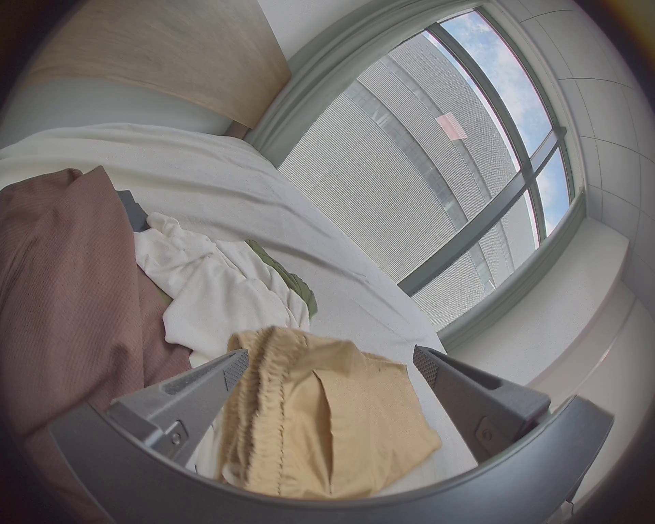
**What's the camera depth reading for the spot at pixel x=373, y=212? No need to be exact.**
approx. 1152 mm

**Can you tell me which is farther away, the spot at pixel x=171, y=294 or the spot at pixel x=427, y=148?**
the spot at pixel x=427, y=148

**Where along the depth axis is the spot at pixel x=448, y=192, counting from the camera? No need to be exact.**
approx. 1081 mm

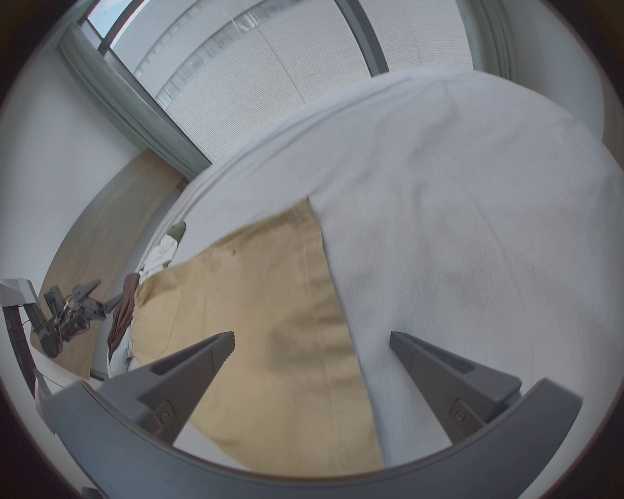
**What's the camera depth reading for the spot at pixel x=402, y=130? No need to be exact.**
approx. 206 mm

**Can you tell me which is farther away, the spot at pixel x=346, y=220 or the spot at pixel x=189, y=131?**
the spot at pixel x=189, y=131

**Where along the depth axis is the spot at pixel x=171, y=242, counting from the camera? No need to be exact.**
approx. 417 mm

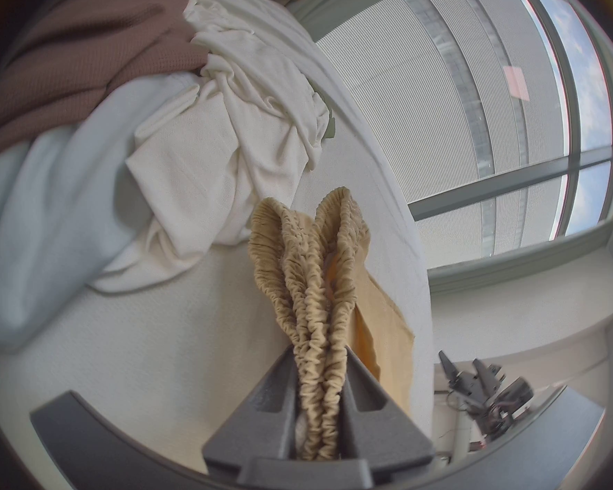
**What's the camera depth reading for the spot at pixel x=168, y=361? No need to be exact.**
approx. 69 mm

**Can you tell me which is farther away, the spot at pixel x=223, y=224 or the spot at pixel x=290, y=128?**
the spot at pixel x=290, y=128

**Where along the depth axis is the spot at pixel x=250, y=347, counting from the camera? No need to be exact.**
approx. 108 mm

